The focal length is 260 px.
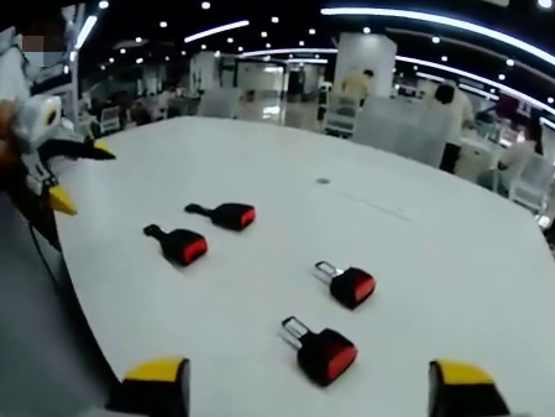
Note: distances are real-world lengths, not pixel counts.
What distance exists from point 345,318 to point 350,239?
18.3 cm

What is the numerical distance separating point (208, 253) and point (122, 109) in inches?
222.33

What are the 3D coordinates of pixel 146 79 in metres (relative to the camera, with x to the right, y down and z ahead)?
(-3.326, -3.362, 5.441)

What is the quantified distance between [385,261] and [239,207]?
269 mm

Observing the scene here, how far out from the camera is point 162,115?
16.433 ft

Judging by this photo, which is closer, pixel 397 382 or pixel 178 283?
pixel 397 382

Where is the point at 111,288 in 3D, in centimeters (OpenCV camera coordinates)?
(-24.5, 10.5, 31.2)

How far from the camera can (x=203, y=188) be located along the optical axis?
623mm

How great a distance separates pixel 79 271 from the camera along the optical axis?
337mm

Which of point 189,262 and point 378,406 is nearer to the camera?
point 378,406

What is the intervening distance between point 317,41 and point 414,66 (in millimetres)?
2492

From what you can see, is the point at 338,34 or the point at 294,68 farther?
the point at 294,68

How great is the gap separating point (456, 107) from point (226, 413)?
3.044 meters

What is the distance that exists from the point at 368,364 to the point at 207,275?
0.796ft

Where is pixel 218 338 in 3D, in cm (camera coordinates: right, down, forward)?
(-6.9, 14.1, 25.8)

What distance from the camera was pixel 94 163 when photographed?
0.895 meters

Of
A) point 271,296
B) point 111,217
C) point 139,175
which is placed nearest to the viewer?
point 271,296

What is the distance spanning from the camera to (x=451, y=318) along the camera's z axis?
276mm

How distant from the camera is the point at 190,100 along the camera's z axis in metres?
5.236

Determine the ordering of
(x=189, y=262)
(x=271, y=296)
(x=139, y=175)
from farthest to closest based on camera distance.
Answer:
(x=139, y=175)
(x=189, y=262)
(x=271, y=296)

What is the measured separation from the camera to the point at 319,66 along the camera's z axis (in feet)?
19.518

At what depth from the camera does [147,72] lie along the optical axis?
5379 millimetres

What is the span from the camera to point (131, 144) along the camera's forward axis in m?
1.155
